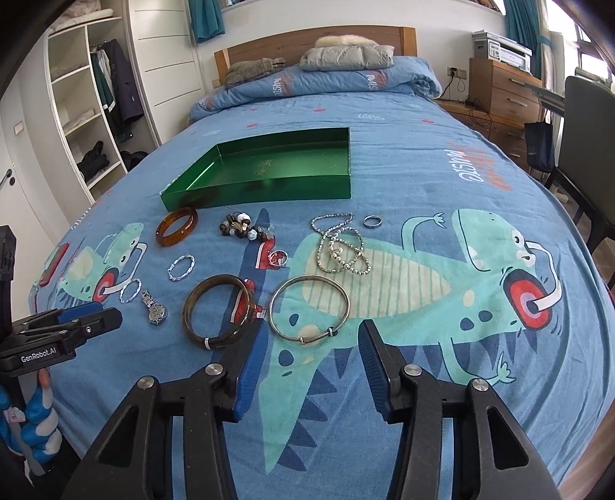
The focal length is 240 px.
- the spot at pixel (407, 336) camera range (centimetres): 16.6
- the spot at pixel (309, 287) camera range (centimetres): 21.5
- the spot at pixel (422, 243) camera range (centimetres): 22.5
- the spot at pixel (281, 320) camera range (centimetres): 19.5
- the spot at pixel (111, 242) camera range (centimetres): 33.5
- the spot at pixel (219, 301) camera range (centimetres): 21.4
